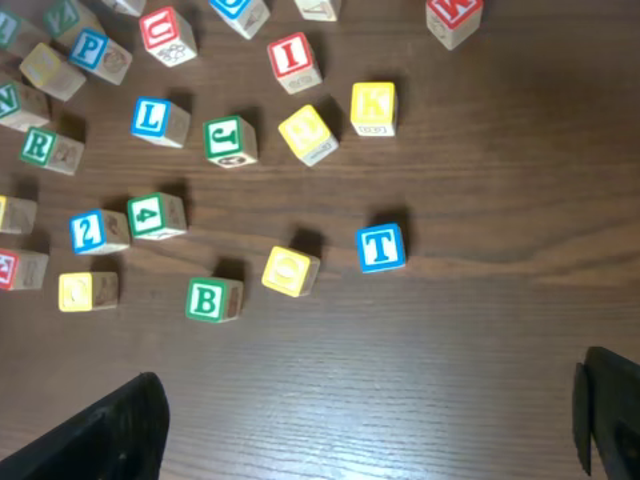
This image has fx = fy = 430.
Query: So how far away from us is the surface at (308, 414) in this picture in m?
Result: 0.335 m
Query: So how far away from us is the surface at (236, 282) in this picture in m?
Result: 0.347 m
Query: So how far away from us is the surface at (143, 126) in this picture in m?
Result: 0.355 m
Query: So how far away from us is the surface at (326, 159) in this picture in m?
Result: 0.346 m
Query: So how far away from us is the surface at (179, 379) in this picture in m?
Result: 0.366 m
